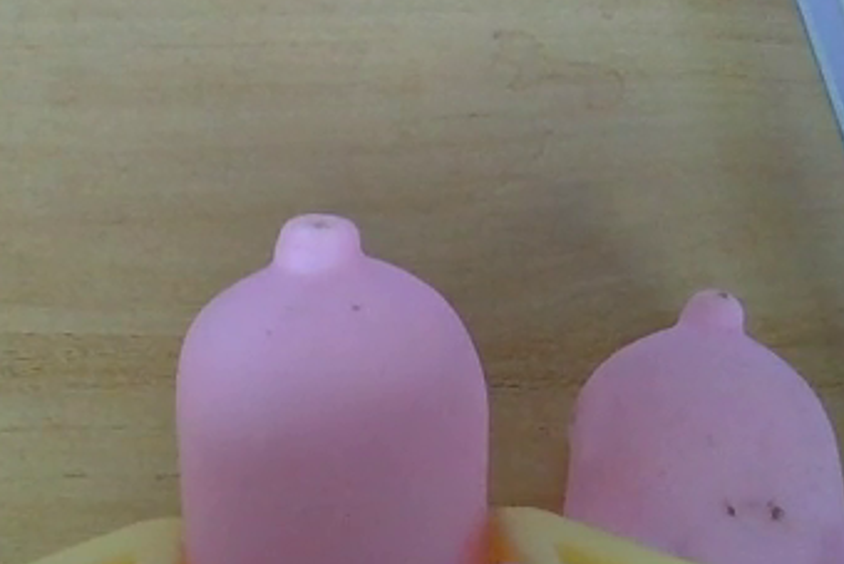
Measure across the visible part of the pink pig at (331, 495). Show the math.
True span ≈ 2.5 cm
Edge pixels: (181, 489), (486, 503)
Span in the image = √((486 - 181)² + (503 - 489)²) = 305 px
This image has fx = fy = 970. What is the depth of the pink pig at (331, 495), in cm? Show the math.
Distance from the camera = focal length · true span / span in the image = 970 · 2.5 / 305 = 8.0 cm
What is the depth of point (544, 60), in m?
0.162
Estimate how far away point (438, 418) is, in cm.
7.7
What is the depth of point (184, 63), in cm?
15.9
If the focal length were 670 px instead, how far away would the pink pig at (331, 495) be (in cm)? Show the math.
Distance from the camera = focal length · true span / span in the image = 670 · 2.5 / 305 = 5.5 cm
